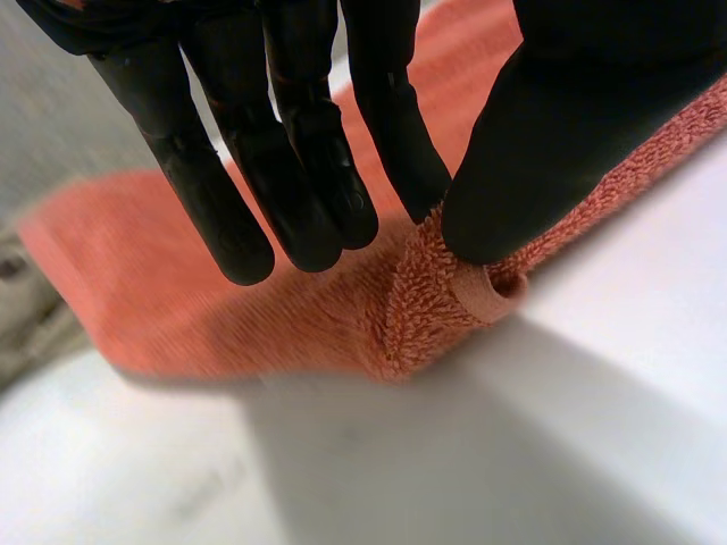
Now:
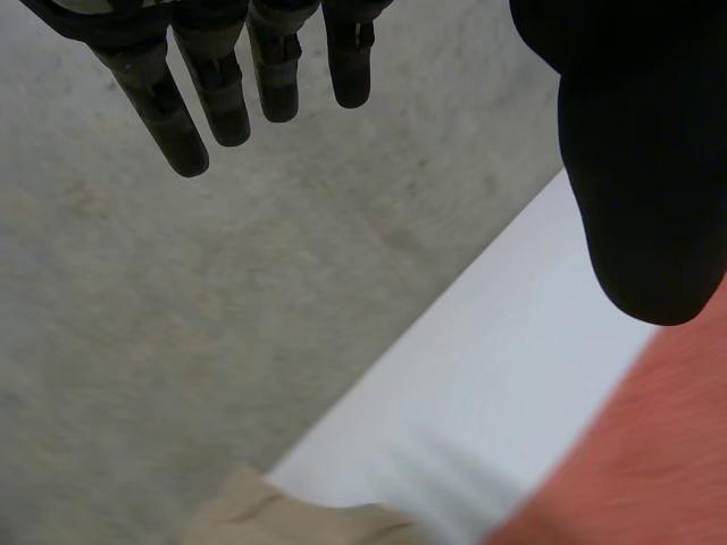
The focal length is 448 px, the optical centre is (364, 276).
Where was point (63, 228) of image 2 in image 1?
out of view
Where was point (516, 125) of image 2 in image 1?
out of view
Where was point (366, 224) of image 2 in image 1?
out of view
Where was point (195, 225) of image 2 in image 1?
out of view
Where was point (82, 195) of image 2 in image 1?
out of view
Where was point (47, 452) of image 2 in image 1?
out of view
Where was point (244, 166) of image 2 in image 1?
out of view
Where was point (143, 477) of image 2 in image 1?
out of view
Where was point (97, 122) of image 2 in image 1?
out of view
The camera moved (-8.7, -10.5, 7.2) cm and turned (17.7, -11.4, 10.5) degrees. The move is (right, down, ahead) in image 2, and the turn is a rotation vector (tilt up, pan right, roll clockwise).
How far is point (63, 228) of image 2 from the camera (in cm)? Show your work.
Match in image 1: out of view, so can't triangulate
Estimated depth ~ 51.4 cm
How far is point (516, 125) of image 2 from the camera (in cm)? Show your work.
Match in image 1: out of view, so can't triangulate
Estimated depth ~ 73.4 cm
